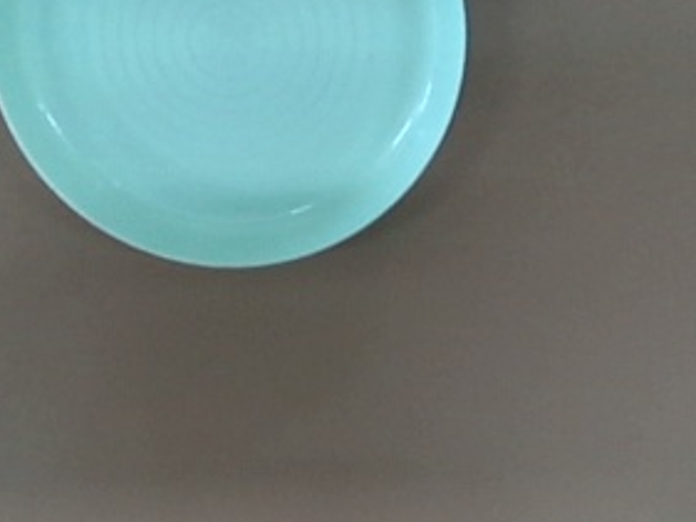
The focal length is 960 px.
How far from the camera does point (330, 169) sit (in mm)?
413

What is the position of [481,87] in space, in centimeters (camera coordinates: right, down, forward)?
(5.4, -7.1, 40.1)

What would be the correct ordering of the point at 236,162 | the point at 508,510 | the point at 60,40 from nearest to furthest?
the point at 60,40, the point at 236,162, the point at 508,510

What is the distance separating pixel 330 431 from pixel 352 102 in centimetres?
17.0

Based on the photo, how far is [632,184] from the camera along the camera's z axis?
0.423 m

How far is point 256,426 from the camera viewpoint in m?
0.475

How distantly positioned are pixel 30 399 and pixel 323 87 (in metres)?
0.212

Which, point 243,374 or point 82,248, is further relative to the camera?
point 243,374

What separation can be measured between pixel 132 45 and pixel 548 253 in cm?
20.3

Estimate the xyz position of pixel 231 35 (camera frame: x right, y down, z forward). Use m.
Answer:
(-0.047, -0.091, 0.385)

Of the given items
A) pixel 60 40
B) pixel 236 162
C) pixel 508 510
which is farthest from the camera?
pixel 508 510

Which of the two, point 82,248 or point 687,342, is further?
point 687,342

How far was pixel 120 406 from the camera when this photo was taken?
467 millimetres

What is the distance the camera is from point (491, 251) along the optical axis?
17.15 inches

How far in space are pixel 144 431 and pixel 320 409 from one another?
0.089 metres

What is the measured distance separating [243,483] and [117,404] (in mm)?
79

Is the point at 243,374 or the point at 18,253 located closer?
the point at 18,253

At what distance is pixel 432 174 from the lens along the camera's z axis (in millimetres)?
418

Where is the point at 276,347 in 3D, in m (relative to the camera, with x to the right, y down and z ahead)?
(-0.035, 0.041, 0.454)

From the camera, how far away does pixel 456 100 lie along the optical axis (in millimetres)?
388

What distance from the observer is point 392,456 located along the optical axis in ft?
1.596

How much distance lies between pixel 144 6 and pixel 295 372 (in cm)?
18.5

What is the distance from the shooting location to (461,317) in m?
0.451
